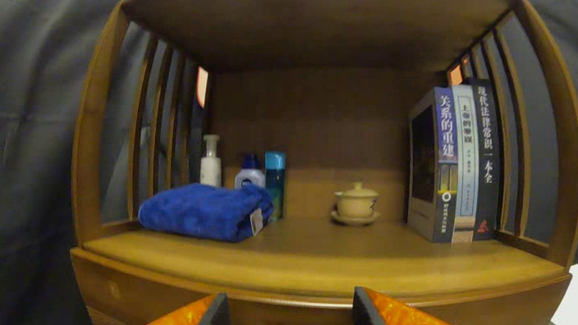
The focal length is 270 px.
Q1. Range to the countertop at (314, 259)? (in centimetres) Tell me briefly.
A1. Roughly 26.3 cm.

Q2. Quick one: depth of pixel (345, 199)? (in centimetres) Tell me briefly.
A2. 45.6 cm or so.

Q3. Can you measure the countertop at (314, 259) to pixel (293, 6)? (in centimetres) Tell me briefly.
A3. Best guess: 40.2 cm.

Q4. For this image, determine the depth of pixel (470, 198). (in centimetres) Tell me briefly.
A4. About 30.7 cm.

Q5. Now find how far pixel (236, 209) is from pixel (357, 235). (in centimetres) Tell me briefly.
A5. About 18.6 cm.

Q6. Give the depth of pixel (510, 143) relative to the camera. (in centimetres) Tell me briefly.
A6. Around 28.9 cm.

